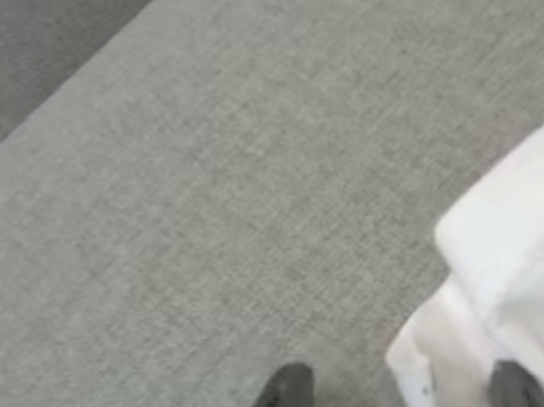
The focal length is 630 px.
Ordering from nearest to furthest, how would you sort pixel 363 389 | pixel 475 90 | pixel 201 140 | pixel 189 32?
pixel 363 389, pixel 475 90, pixel 201 140, pixel 189 32

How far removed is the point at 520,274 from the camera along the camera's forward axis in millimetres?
97

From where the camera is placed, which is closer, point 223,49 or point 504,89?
point 504,89

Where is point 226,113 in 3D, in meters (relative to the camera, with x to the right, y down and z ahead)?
(-0.009, -0.019, 0.148)

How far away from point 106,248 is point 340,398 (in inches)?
2.48

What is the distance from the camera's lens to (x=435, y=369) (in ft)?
0.319

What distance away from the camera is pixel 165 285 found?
0.426 ft

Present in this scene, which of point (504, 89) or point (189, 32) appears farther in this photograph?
point (189, 32)

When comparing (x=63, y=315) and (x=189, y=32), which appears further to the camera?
(x=189, y=32)

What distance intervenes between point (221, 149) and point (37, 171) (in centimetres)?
5.0

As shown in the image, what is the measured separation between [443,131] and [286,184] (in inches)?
1.29

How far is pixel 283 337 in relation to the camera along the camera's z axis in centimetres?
11.4

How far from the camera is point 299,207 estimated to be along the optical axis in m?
0.127

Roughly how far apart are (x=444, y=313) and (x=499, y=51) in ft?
0.186

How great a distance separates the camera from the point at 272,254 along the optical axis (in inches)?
4.86

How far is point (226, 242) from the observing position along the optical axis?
0.424 feet

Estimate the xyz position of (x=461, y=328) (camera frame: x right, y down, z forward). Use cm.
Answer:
(3.2, 2.0, 10.1)

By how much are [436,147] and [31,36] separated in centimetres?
21.9

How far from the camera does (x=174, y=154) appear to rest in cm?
14.8

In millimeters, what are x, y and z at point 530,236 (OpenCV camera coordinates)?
(42, 5, 98)

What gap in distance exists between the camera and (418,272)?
0.110 metres

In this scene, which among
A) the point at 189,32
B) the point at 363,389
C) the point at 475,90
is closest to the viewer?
the point at 363,389

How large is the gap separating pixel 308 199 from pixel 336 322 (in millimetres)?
27
